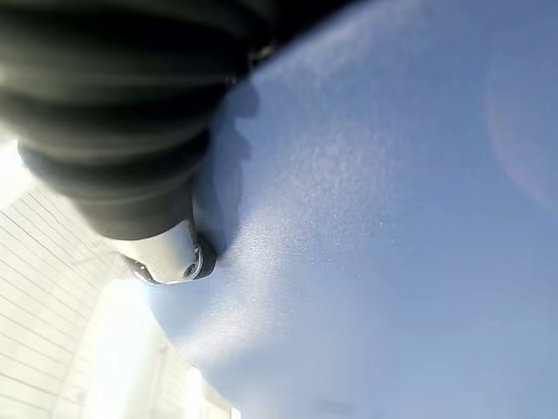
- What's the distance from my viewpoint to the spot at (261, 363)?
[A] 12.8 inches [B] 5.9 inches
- [B]
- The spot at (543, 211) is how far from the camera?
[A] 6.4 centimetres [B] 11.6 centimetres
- [A]
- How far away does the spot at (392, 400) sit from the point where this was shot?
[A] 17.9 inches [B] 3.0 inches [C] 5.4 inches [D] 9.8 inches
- [C]
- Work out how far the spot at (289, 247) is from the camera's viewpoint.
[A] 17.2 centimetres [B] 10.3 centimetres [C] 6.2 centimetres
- [B]
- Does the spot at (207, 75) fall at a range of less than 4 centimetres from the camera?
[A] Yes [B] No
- [B]
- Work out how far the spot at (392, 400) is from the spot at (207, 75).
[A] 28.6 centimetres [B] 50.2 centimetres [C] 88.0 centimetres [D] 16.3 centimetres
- [D]
